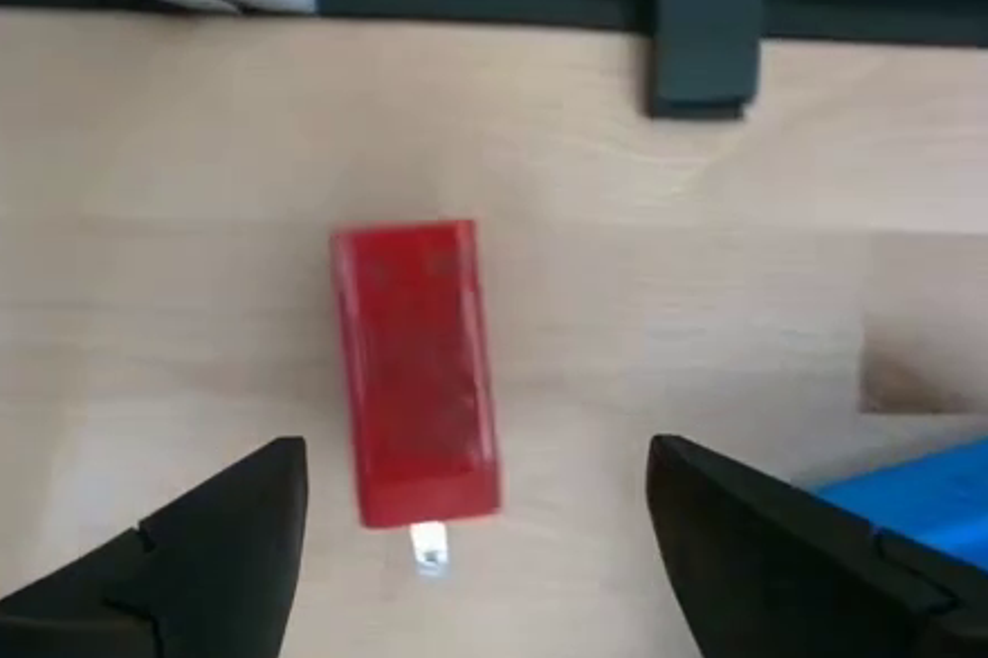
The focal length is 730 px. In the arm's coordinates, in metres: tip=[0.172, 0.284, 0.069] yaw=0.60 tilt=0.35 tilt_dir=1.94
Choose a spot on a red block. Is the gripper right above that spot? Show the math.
Red block: pixel (414, 371)
Where the gripper would land: (454, 444)
Error right in the image ≈ -0.007 m
Error up in the image ≈ 0.013 m
Image right, in the arm's axes = (cos(yaw), sin(yaw)) = (cos(0.60), sin(0.60)) = (0.825, 0.565)
Image up, in the arm's axes = (-sin(yaw), cos(yaw)) = (-0.565, 0.825)
Move = error right × image right + error up × image up = -0.007 × (0.825, 0.565) + 0.013 × (-0.565, 0.825) = (-0.013, 0.007) m
New position = tip + move = (0.172, 0.284) + (-0.013, 0.007) = (0.159, 0.291) m
Length of the move = √((-0.013)² + 0.007²) = 0.015 m
Lined up (within 0.02 m)? 0.015 < 0.02, so yes
